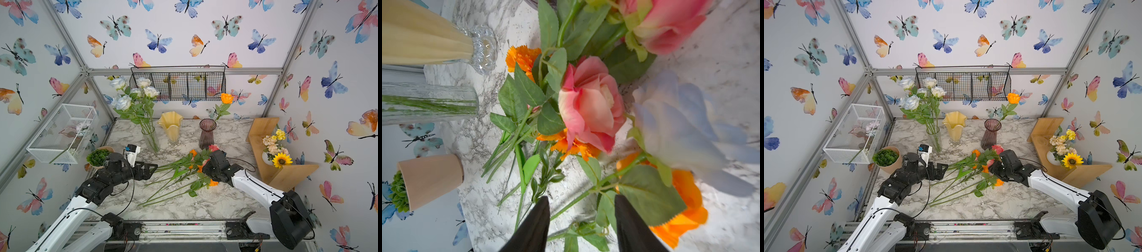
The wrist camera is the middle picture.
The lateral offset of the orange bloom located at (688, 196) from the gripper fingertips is 0.083 metres to the right.
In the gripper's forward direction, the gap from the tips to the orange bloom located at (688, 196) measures 0.012 metres.
